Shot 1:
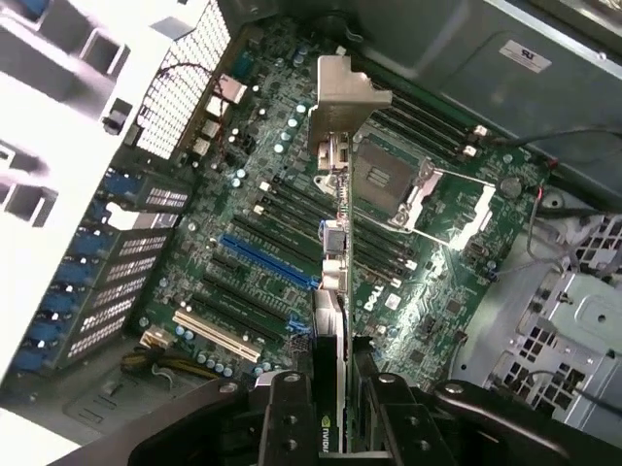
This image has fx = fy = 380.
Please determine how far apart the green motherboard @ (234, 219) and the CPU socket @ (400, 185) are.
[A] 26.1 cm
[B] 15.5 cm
B
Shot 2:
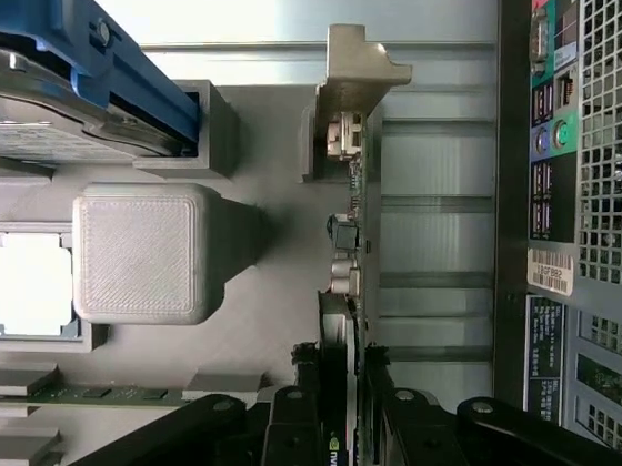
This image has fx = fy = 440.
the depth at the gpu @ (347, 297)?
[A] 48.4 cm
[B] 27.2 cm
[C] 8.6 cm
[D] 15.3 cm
D
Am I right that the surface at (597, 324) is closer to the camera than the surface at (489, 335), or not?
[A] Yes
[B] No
A
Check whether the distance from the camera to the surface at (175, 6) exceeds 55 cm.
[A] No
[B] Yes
A
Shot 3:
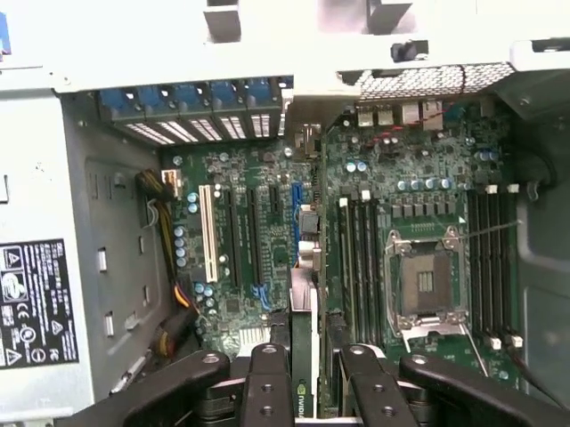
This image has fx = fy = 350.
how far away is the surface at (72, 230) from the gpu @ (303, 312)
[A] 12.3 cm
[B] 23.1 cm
A
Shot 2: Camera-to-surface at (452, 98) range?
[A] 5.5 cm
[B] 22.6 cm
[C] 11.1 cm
B
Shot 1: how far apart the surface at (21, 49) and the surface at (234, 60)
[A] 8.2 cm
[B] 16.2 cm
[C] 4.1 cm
B
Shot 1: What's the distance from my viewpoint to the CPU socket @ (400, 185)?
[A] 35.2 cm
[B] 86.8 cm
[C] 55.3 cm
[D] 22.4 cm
A
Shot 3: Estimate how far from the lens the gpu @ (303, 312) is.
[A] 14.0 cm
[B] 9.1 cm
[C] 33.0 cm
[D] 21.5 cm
A
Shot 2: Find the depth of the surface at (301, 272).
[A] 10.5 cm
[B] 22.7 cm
B
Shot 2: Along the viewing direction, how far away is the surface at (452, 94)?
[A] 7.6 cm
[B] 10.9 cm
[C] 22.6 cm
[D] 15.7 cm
C
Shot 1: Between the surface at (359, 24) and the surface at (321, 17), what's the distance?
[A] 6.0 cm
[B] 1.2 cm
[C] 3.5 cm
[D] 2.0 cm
C
